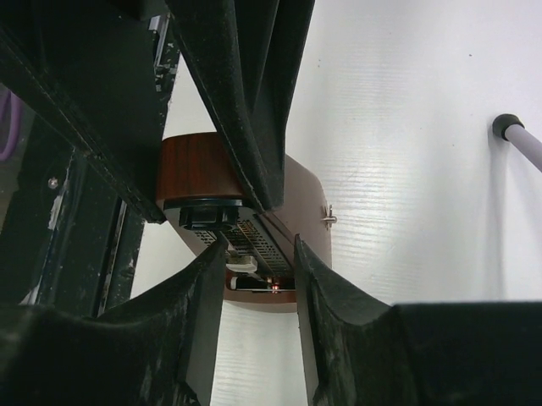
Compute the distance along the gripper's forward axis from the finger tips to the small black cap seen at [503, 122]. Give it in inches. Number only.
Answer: 6.1
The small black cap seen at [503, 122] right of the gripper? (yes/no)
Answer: yes
